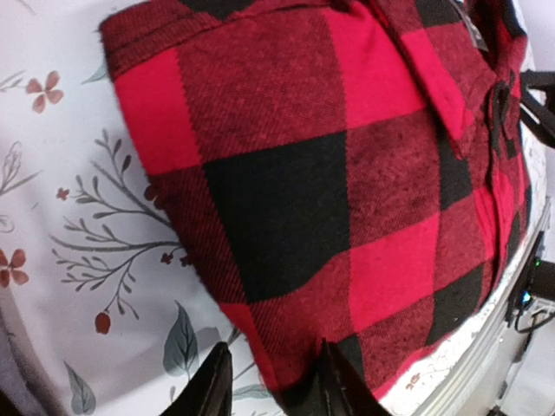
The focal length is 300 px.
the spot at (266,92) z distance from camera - 7.1 cm
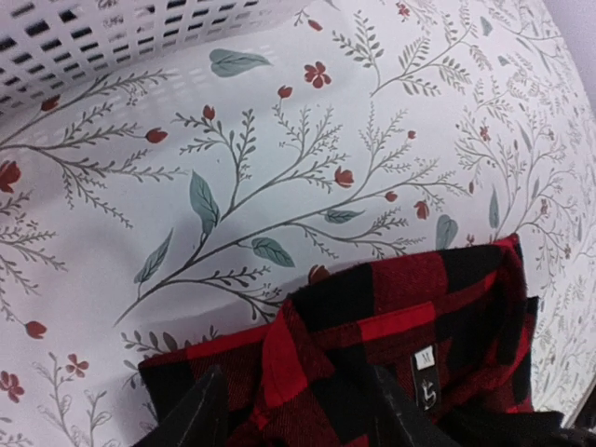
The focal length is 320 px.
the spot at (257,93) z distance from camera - 15.3 cm
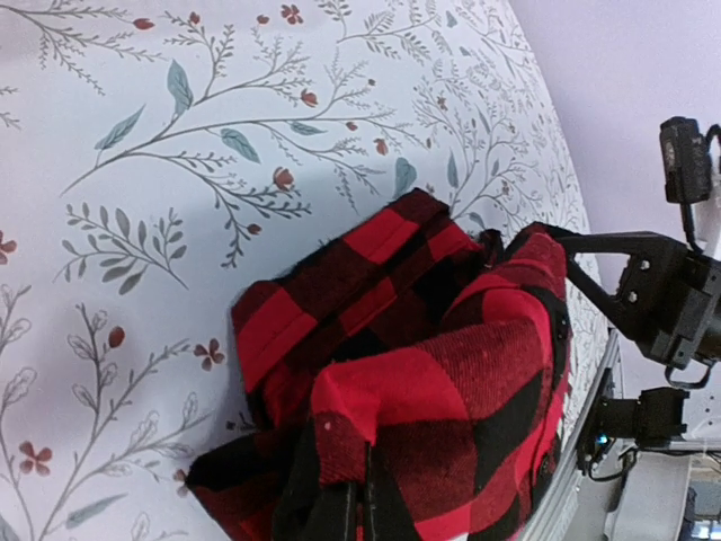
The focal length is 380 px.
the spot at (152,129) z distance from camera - 13.7 cm
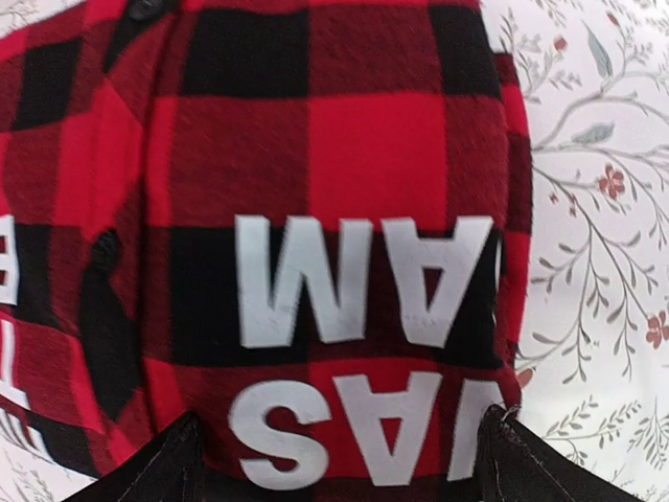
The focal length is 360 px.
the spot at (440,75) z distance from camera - 9.3 cm
